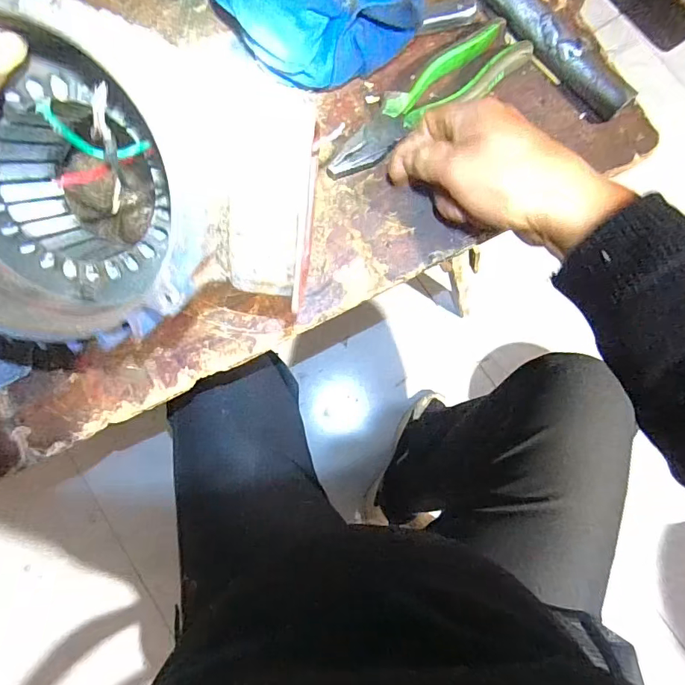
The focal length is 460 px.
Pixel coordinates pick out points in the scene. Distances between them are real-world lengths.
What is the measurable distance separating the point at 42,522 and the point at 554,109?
1.075 metres

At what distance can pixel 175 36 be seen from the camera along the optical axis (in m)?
0.405

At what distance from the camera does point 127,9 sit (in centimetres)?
40.4

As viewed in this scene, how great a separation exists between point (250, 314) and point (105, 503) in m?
0.767

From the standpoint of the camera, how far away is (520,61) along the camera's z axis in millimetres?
390

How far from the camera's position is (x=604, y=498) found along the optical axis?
484mm

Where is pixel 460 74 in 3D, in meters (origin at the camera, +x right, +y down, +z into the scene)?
(0.103, -0.233, 0.402)

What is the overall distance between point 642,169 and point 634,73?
1.150ft

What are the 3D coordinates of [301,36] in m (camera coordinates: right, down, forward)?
(-0.030, -0.223, 0.336)

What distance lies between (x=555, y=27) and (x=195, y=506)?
0.568m

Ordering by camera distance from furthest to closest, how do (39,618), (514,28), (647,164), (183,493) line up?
(647,164), (39,618), (183,493), (514,28)

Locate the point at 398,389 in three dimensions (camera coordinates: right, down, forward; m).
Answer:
(0.118, 0.099, 0.965)

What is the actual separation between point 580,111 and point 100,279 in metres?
0.400

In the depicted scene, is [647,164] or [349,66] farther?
[647,164]

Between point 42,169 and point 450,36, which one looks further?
point 450,36

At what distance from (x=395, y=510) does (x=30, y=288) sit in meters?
0.685

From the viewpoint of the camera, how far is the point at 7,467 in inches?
14.04

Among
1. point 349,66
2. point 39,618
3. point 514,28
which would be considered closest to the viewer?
point 349,66

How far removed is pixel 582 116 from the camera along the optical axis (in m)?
0.394

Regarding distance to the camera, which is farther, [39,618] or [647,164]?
[647,164]

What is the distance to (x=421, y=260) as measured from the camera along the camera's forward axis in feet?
1.239

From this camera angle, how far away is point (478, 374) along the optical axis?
0.966m

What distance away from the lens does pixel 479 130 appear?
11.06 inches
